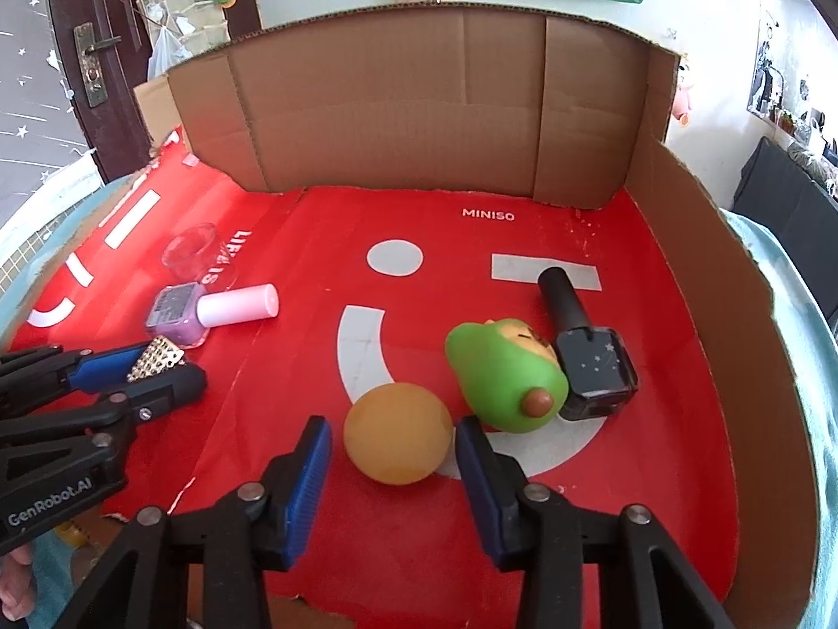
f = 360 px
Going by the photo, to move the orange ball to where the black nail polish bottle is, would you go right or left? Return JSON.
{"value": "right"}
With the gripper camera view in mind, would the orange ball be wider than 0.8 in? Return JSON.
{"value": true}
